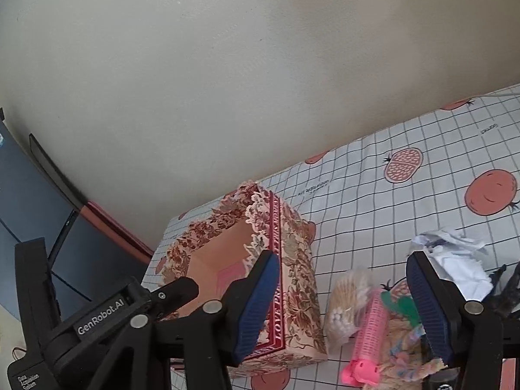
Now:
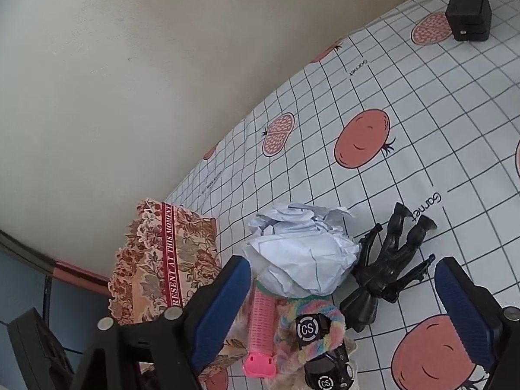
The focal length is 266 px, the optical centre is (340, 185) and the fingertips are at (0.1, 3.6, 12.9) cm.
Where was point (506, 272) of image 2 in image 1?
out of view
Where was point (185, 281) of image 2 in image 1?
[287, 276]
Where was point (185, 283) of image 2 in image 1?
[287, 278]
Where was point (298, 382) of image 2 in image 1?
out of view
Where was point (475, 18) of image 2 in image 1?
out of view
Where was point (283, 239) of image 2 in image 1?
[460, 258]
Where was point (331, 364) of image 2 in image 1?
[455, 374]
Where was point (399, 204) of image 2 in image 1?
out of view
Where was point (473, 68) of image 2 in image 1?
out of view
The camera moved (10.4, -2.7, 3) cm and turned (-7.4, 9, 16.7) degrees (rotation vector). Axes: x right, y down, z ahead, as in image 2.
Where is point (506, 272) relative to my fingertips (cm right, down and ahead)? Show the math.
Same point in image 1: out of view, so can't triangulate
Depth by eye ≈ 15.0 cm
Right of the camera ≈ 11.4 cm
Down from the camera ≈ 6.0 cm
From the fingertips = (right, down, depth) − fingertips = (11.4, 6.0, 15.0) − (0.1, 3.6, 12.9) = (11.3, 2.4, 2.1) cm
Between the fingers? no
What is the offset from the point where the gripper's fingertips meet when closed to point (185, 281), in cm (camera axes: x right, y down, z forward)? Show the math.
Same point in image 1: (287, 276)
Lens distortion: too large to triangulate
Depth by eye ≈ 26.0 cm
Right of the camera ≈ -18.2 cm
Down from the camera ≈ 11.4 cm
From the fingertips = (right, down, depth) − fingertips = (-18.2, 11.4, 26.0) − (0.1, 3.6, 12.9) = (-18.3, 7.8, 13.1) cm
Between the fingers? no
